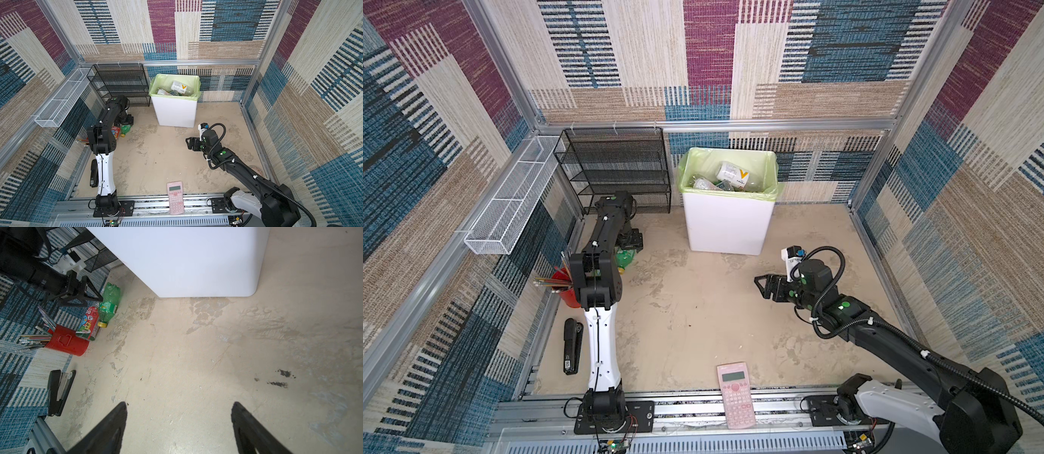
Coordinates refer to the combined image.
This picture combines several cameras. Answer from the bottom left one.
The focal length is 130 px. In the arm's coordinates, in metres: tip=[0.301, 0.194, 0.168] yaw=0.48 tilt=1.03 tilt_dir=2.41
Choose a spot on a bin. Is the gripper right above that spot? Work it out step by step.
Bin: pixel (186, 256)
Spot straight below the gripper: (224, 411)
Gap right in the picture ≈ -0.004 m
Gap up in the picture ≈ 0.214 m
Picture right, in the arm's axes = (cos(yaw), sin(yaw)) = (cos(0.48), sin(0.48)) = (0.887, 0.462)
Picture up, in the arm's axes = (-sin(yaw), cos(yaw)) = (-0.462, 0.887)
Move = gap right · picture right + gap up · picture up = -0.004 · (0.887, 0.462) + 0.214 · (-0.462, 0.887) = (-0.102, 0.188) m
New position = tip + move = (0.301, 0.194) + (-0.102, 0.188) = (0.199, 0.382) m
Length of the move = √((-0.102)² + 0.188²) = 0.214 m
Lined up (within 0.02 m)? 0.214 ≥ 0.02, so no
